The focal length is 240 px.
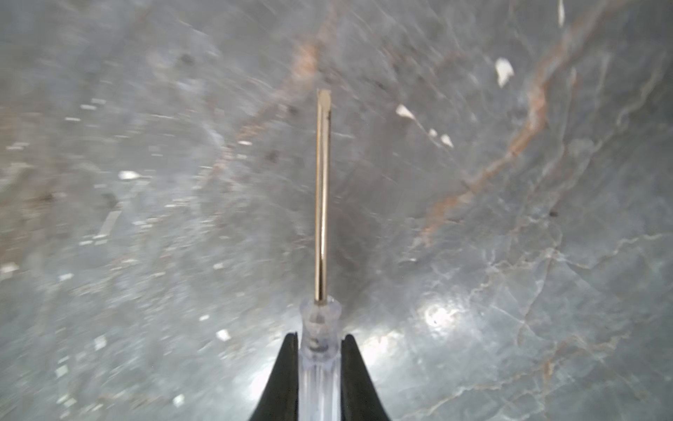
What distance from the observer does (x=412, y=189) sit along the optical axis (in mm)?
116

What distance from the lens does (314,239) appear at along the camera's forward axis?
0.407 ft

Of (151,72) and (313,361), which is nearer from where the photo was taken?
(313,361)

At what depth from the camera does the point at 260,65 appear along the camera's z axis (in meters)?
0.123

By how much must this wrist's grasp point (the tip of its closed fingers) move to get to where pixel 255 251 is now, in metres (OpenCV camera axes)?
(-0.037, -0.029, 0.035)

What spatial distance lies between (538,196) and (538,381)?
0.275 ft

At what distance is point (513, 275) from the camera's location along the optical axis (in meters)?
0.112

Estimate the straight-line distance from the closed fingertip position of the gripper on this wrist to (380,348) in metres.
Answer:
0.045

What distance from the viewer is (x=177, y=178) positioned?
13.3 centimetres

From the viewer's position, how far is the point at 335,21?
116mm

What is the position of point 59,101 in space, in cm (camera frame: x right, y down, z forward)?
(-16.0, -6.1, 14.1)

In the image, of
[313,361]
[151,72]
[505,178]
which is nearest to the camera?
[313,361]

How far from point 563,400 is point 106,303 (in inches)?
9.95

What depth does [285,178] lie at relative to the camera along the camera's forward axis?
124 millimetres

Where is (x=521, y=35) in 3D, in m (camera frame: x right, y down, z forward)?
(0.088, -0.073, 0.106)

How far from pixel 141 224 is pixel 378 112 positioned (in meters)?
0.145

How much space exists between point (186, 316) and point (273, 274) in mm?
59

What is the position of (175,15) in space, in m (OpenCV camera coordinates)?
(-0.081, -0.099, 0.128)

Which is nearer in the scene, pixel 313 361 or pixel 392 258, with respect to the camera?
pixel 313 361

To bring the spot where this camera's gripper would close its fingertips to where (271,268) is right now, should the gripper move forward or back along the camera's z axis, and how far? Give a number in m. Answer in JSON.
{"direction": "forward", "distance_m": 0.034}

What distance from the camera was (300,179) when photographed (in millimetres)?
123

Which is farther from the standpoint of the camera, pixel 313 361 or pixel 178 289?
pixel 178 289

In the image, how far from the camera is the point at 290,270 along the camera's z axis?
0.127 meters

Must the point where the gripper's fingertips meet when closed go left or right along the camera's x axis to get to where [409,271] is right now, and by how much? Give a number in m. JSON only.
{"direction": "right", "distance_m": 0.044}

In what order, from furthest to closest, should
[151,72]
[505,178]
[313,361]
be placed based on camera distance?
[151,72] > [505,178] > [313,361]

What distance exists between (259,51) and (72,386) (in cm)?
22.8

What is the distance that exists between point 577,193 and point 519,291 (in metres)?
0.049
